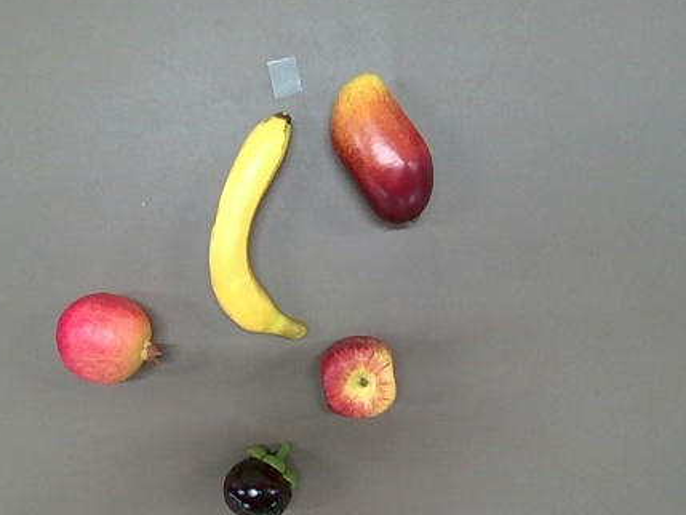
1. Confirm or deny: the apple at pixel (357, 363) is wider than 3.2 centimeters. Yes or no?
Yes.
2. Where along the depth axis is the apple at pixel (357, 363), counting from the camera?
Approximately 50.8 centimeters.
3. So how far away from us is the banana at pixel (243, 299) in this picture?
Depth: 52.6 centimeters.
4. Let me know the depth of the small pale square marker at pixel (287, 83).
Close to 52.1 centimeters.
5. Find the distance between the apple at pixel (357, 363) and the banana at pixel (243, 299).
About 11.0 centimeters, straight-line.
